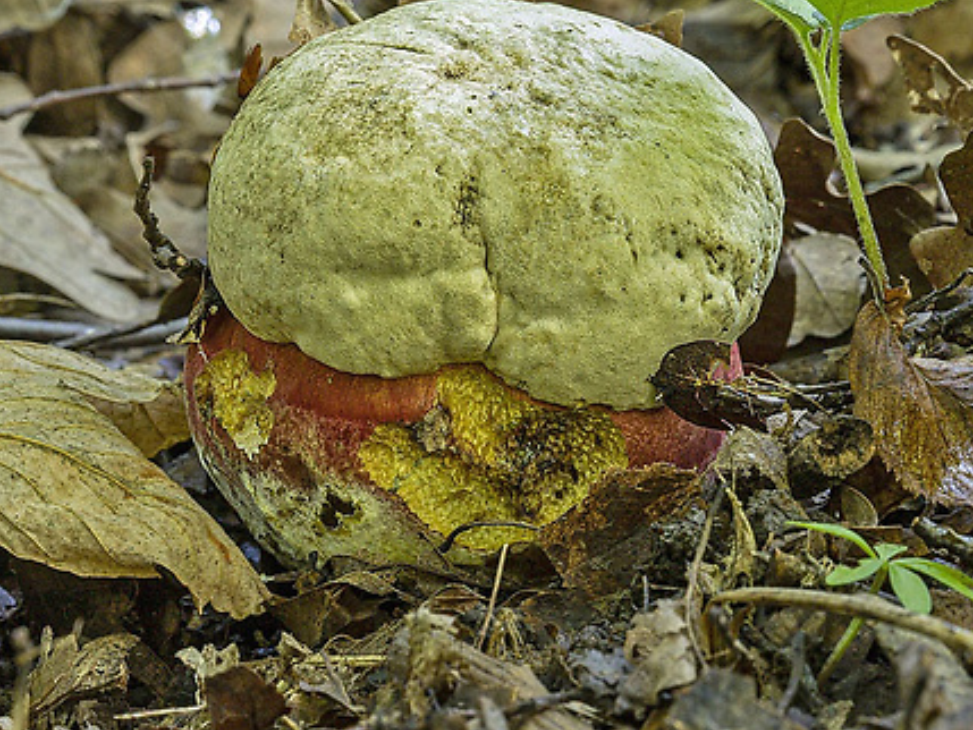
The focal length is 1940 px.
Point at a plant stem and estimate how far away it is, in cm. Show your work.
Pixel: (844, 148)
Endpoints: (808, 35), (881, 300)
Apparent span = √((881 - 808)² + (300 - 35)²) = 275 px
True span ≈ 6.0 cm
Distance from the camera = focal length × true span / apparent span = 1940 × 6.0 / 275 = 42.3 cm
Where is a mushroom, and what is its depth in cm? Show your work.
Pixel: (468, 273)
Endpoints: (227, 495), (699, 64)
Apparent span = √((699 - 227)² + (495 - 64)²) = 639 px
True span ≈ 13.2 cm
Distance from the camera = focal length × true span / apparent span = 1940 × 13.2 / 639 = 40.1 cm
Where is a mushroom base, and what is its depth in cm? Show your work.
Pixel: (402, 454)
Endpoints: (193, 431), (706, 463)
Apparent span = √((706 - 193)² + (463 - 431)²) = 514 px
True span ≈ 10.8 cm
Distance from the camera = focal length × true span / apparent span = 1940 × 10.8 / 514 = 40.8 cm
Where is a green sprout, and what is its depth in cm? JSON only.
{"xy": [838, 3], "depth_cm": 40.4}
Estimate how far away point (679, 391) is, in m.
0.404
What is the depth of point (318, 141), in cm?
39.5
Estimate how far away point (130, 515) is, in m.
0.418
